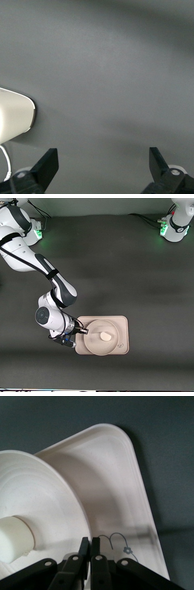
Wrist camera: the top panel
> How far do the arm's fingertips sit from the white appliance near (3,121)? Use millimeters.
369 millimeters
